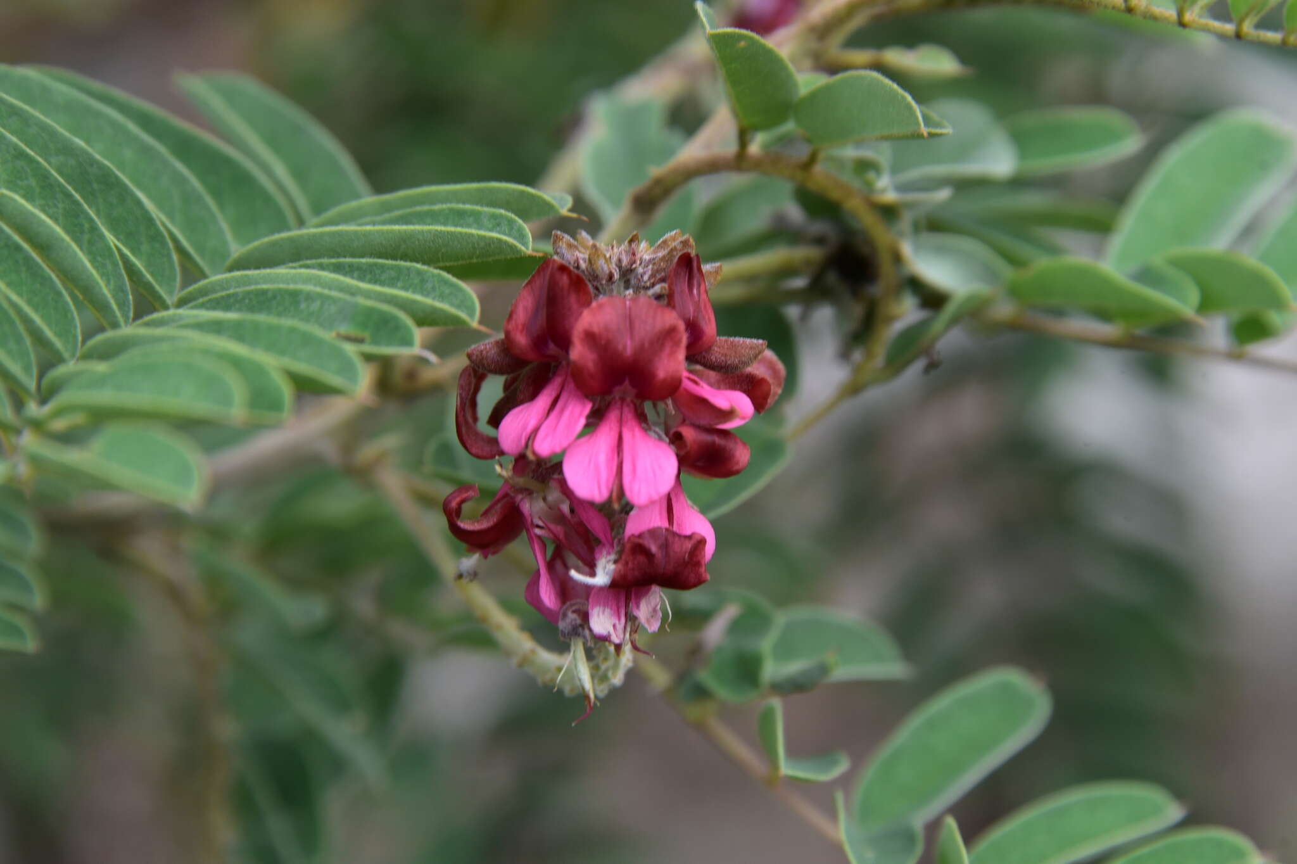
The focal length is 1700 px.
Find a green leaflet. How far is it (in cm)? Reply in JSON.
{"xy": [376, 247], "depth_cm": 11.0}
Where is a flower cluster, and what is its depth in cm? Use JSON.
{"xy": [629, 422], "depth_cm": 10.4}
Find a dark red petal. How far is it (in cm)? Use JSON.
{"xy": [628, 348], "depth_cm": 10.1}
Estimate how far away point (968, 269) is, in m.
0.139
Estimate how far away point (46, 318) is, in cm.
10.7
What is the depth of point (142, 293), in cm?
11.5
